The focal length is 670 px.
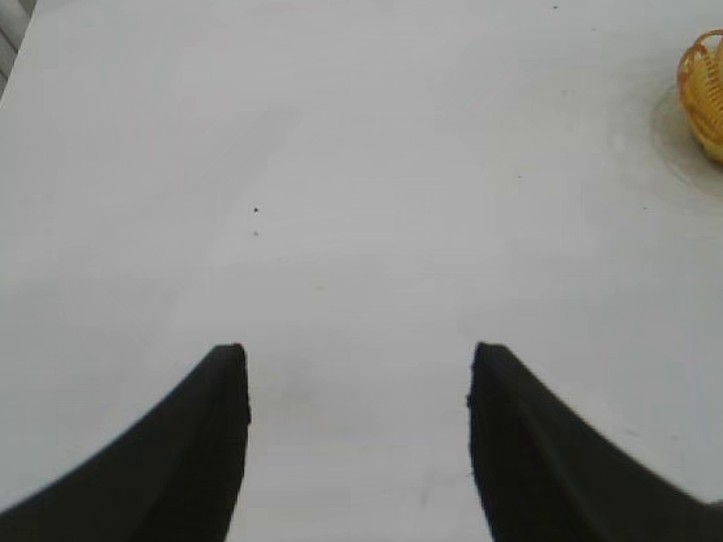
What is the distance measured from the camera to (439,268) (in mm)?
405

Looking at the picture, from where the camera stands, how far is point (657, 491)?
7.8cm

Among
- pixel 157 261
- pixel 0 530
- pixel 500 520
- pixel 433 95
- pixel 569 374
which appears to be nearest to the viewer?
pixel 0 530

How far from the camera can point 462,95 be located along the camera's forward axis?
1.575 ft

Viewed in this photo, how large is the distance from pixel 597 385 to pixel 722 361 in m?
0.07

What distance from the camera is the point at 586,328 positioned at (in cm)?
37.8

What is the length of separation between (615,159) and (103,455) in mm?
417

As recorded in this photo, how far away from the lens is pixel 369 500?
0.34m

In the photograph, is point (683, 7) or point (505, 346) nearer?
point (505, 346)

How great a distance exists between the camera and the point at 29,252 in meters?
0.43

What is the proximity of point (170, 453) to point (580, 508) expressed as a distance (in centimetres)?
4.8

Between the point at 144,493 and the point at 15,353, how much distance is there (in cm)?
36.5

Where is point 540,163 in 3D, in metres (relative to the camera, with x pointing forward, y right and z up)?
(0.442, 0.118, 0.071)

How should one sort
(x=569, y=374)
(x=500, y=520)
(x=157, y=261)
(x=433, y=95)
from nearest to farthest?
(x=500, y=520)
(x=569, y=374)
(x=157, y=261)
(x=433, y=95)

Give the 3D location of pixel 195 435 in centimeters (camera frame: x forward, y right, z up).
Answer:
(9.0, -2.2, -2.2)

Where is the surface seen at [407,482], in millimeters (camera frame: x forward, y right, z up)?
(342, 23, -105)

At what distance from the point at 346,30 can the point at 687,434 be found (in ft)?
1.22

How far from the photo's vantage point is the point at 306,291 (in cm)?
40.3

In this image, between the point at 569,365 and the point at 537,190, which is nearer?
the point at 569,365

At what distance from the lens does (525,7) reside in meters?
0.53

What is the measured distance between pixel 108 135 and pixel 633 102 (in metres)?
0.37

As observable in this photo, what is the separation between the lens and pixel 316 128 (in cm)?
47.2

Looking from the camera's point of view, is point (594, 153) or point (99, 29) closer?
point (594, 153)
